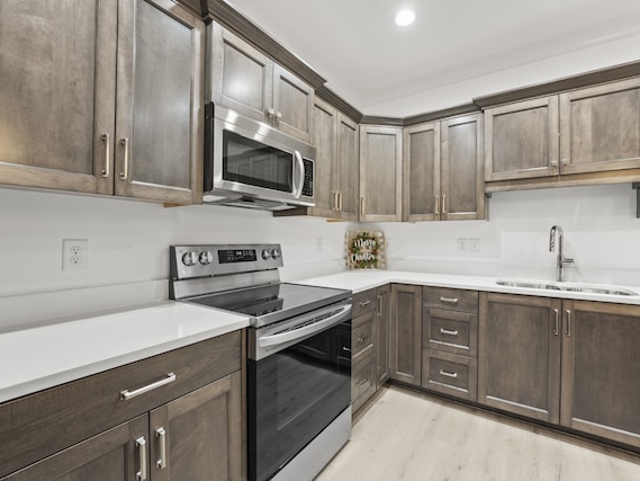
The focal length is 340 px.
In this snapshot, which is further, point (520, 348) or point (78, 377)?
point (520, 348)

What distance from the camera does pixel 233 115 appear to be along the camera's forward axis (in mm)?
1626

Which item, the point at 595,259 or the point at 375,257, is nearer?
the point at 595,259

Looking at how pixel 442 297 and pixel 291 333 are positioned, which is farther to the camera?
pixel 442 297

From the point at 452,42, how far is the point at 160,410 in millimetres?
2922

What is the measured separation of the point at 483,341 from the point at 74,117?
2.49m

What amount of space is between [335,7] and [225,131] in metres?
1.31

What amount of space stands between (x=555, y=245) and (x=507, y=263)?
1.16ft

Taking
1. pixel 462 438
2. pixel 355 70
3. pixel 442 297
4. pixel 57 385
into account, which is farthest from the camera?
pixel 355 70

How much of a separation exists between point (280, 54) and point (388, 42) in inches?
42.7

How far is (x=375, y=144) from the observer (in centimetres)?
295

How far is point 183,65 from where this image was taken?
1500mm

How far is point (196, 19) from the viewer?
1546 millimetres

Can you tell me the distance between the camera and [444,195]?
274 centimetres

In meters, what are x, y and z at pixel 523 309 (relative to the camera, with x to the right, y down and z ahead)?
(1.31, 0.44, 2.15)

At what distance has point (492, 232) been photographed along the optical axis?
2.79 metres

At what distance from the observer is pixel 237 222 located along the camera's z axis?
215 centimetres

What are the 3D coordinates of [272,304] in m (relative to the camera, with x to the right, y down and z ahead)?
(-0.23, 0.31, 1.66)

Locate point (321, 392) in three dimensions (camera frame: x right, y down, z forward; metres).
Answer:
(0.01, 0.78, 1.75)

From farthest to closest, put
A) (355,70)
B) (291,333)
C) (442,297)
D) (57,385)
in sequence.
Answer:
(355,70) > (442,297) > (291,333) > (57,385)

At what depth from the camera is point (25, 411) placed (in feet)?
2.73

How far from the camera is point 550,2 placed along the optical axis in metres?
2.11

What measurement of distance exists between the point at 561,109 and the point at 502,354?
169 centimetres
